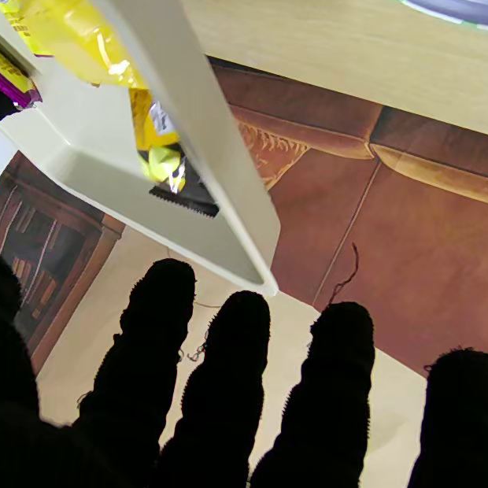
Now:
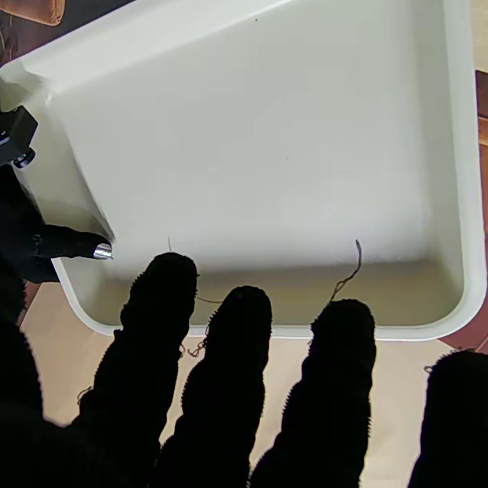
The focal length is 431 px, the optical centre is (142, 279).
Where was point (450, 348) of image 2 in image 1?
out of view
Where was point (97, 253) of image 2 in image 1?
hidden
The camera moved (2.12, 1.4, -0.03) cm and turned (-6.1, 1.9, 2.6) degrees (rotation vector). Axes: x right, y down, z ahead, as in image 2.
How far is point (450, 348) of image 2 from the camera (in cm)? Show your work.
Same point in image 1: out of view, so can't triangulate
Depth ≈ 61.5 cm
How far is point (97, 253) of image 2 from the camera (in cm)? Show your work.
Same point in image 1: hidden, so can't triangulate
Depth ≈ 37.3 cm
